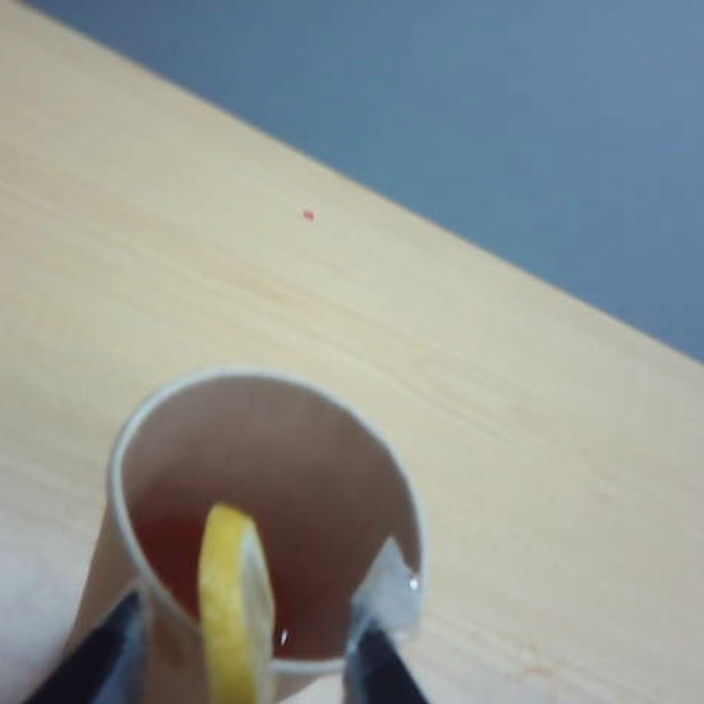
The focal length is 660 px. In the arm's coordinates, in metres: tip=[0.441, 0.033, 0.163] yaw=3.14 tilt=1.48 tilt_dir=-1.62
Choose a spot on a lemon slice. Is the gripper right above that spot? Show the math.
Lemon slice: at (235, 602)
Going straight down, the gripper lands at: (239, 626)
Offset right in the image ≈ -0.001 m
Offset up in the image ≈ 0.003 m
Image right, in the arm's axes = (cos(yaw), sin(yaw)) = (cos(3.14), sin(3.14)) = (-1.000, 0.002)
Image up, in the arm's axes = (-sin(yaw), cos(yaw)) = (-0.002, -1.000)
Move = offset right · image right + offset up · image up = -0.001 · (-1.000, 0.002) + 0.003 · (-0.002, -1.000) = (0.001, -0.003) m
New position = tip + move = (0.441, 0.033) + (0.001, -0.003) = (0.442, 0.030) m
Length of the move = √(0.001² + (-0.003)²) = 0.003 m
Lined up (within 0.02 m)? 0.003 < 0.02, so yes
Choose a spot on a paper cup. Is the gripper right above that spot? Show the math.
Paper cup: at (269, 500)
Going straight down, the gripper lands at: (239, 626)
Offset right in the image ≈ 0.022 m
Offset up in the image ≈ 0.077 m
Image right, in the arm's axes = (cos(yaw), sin(yaw)) = (cos(3.14), sin(3.14)) = (-1.000, 0.002)
Image up, in the arm's axes = (-sin(yaw), cos(yaw)) = (-0.002, -1.000)
Move = offset right · image right + offset up · image up = 0.022 · (-1.000, 0.002) + 0.077 · (-0.002, -1.000) = (-0.022, -0.077) m
New position = tip + move = (0.441, 0.033) + (-0.022, -0.077) = (0.419, -0.044) m
Length of the move = √((-0.022)² + (-0.077)²) = 0.080 m
Lined up (within 0.02 m)? 0.080 ≥ 0.02, so no
